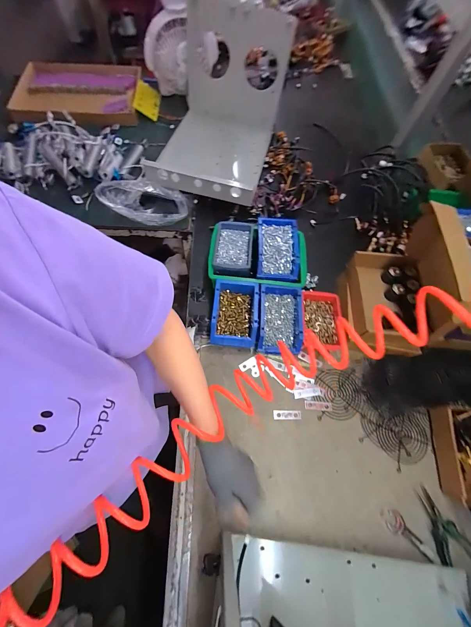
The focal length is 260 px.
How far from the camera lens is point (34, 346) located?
16.2 cm

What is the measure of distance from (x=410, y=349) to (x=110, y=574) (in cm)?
84.0

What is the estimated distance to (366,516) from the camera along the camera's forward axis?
0.506 m

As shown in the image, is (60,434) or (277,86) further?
(277,86)

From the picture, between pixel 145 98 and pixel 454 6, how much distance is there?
3.173 ft

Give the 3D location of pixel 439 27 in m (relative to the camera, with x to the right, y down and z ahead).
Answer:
(1.014, -1.425, 1.271)

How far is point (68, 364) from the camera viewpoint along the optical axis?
0.186 metres

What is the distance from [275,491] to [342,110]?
1.418 m

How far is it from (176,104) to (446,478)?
146.5cm

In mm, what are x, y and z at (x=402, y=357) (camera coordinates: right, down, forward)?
(404, 107, 618)

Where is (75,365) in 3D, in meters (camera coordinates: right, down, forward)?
(-0.120, 0.040, 0.193)

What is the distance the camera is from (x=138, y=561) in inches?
23.12

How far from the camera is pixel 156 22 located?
2.649 ft

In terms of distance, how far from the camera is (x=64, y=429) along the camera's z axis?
7.83 inches

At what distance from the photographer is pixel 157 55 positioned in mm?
891

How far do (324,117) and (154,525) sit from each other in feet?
5.188

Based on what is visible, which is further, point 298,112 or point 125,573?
point 298,112

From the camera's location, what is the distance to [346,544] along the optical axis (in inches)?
18.64

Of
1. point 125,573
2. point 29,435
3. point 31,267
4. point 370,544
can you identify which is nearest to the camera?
point 31,267

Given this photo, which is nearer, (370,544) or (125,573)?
(370,544)

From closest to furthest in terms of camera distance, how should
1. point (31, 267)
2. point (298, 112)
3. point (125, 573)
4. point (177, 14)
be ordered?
point (31, 267), point (125, 573), point (177, 14), point (298, 112)

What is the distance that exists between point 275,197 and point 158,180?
35.9cm

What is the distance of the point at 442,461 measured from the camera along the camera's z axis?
0.537m
